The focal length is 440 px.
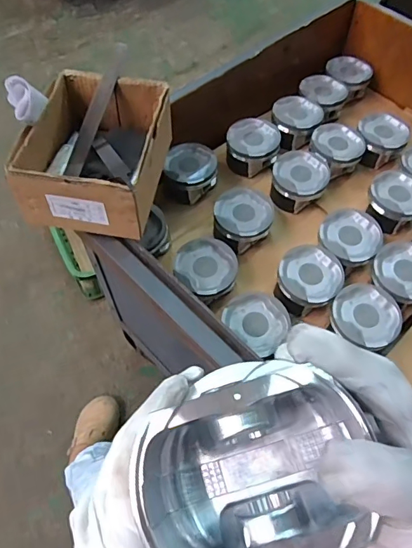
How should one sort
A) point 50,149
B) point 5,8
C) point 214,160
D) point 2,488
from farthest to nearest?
point 5,8 > point 2,488 > point 214,160 > point 50,149

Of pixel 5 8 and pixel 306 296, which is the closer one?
pixel 306 296

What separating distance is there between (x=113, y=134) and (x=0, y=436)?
0.837 meters

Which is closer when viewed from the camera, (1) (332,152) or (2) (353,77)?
(1) (332,152)

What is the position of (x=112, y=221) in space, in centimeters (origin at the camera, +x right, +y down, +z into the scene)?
(-11.0, -6.3, 52.1)

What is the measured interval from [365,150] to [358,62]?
246mm

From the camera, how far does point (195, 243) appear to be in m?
0.654

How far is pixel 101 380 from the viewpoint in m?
1.139

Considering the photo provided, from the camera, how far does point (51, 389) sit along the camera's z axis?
44.81 inches

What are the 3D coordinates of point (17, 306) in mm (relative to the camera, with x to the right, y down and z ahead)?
(-528, 91, 1238)

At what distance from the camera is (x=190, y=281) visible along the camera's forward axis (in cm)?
62.0

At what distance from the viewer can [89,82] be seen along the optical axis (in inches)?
22.77

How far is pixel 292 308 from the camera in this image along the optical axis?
65.1cm

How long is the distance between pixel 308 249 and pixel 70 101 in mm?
393

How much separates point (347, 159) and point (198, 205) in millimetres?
265

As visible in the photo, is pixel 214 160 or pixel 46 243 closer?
pixel 214 160

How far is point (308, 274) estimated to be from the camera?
25.04 inches

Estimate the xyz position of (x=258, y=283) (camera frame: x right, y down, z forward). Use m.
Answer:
(0.081, 0.014, 0.681)

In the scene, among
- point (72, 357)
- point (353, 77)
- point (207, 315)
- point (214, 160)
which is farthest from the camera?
point (72, 357)

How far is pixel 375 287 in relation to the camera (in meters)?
0.627

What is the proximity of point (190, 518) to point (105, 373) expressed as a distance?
38.76 inches

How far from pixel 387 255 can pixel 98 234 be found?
0.419 meters

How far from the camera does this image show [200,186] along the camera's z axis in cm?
72.6
